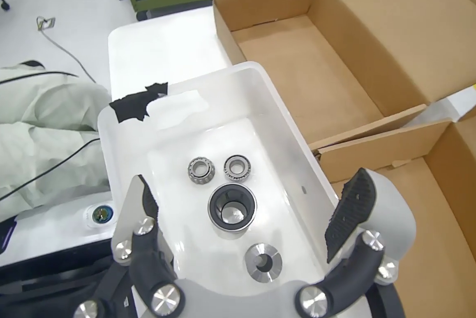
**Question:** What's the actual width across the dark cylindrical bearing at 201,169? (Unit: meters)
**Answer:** About 0.037 meters across.

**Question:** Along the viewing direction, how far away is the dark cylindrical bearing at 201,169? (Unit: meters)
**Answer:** Maybe 0.282 meters.

